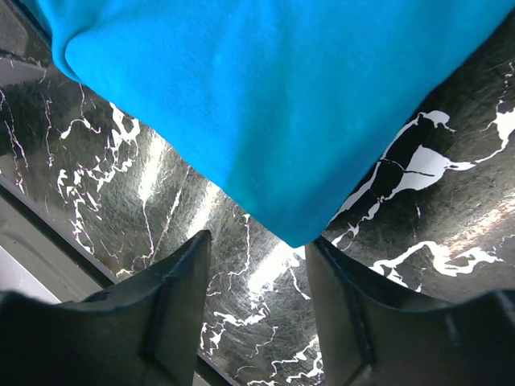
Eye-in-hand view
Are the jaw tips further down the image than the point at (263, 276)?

no

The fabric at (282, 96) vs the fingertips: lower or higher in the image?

higher

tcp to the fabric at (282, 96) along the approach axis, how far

1.3 centimeters

